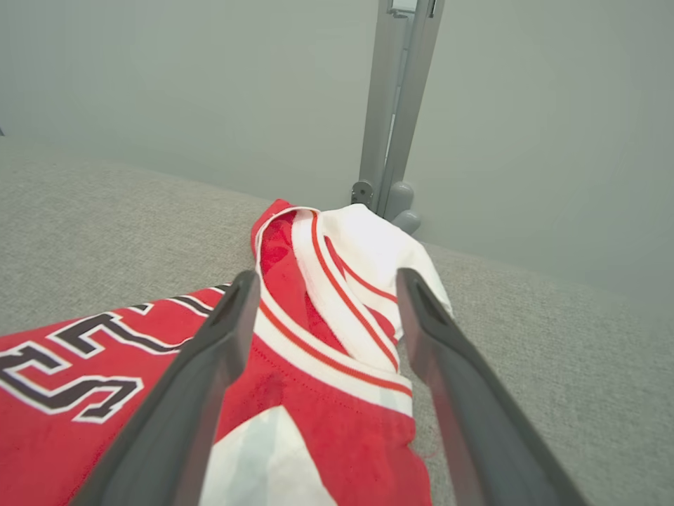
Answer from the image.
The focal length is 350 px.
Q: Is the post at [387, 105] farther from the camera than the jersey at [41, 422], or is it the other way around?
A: the post
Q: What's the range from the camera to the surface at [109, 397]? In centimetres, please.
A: approximately 14.4 centimetres
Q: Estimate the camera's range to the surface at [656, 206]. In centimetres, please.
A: approximately 46.6 centimetres
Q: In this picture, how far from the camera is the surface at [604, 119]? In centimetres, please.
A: approximately 42.5 centimetres
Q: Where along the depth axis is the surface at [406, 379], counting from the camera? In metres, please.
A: approximately 0.186 metres
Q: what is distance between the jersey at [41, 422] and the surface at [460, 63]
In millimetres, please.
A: approximately 511 millimetres
